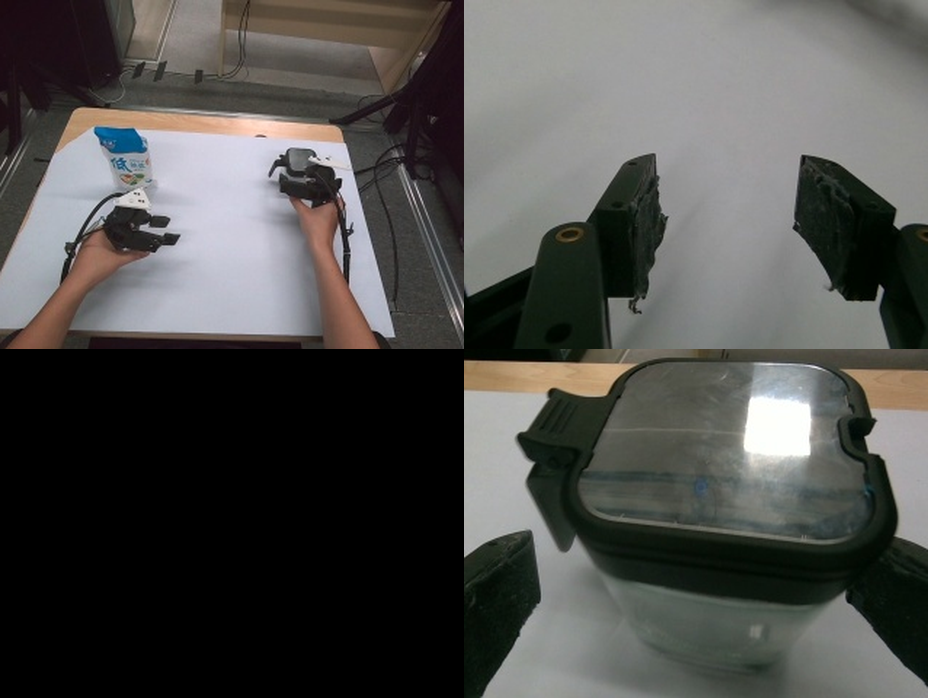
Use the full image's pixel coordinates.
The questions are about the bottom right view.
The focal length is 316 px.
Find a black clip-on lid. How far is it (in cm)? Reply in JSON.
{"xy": [722, 459], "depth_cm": 7.6}
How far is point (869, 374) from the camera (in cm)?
26.9
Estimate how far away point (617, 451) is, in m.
0.082
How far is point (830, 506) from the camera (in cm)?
6.5
